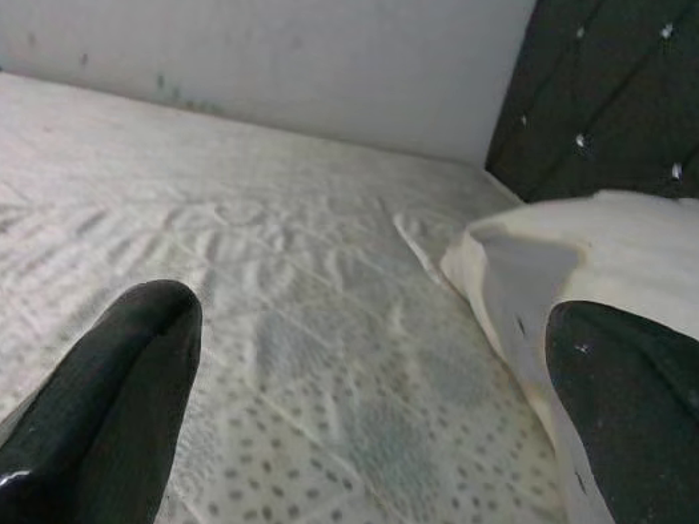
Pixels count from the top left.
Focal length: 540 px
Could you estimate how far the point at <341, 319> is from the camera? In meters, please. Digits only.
0.532
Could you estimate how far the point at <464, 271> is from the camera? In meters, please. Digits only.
0.622
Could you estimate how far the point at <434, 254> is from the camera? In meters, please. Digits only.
0.767
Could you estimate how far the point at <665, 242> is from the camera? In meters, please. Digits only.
0.423
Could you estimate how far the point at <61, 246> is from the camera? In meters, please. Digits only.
0.538
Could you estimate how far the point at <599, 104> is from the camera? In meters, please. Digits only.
0.940
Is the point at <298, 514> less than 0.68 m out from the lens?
Yes
